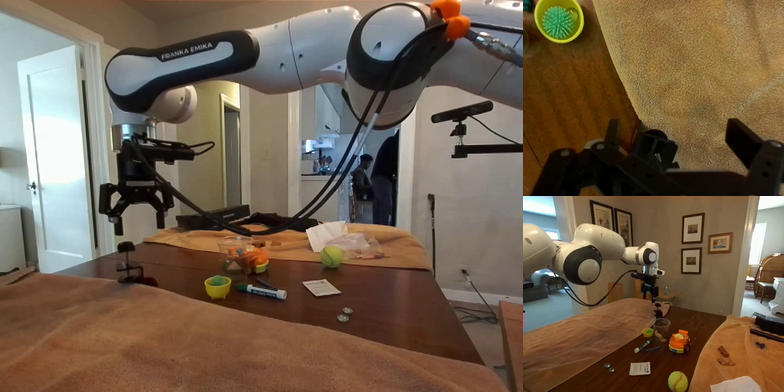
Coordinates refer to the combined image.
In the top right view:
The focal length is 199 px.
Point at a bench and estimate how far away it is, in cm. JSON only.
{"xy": [575, 95], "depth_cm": 30.3}
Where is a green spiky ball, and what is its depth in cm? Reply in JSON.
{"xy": [558, 23], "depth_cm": 24.7}
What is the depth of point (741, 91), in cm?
30.0
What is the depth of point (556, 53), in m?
0.287
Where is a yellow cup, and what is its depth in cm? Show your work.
Pixel: (560, 40)
Edges: (535, 21), (584, 21)
Size in pixels = 584 - 535 = 49 px
Physical size ≈ 6.0 cm
Distance = focal length · physical size / size in pixels = 199 · 6.0 / 49 = 24.4 cm
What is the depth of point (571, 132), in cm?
31.8
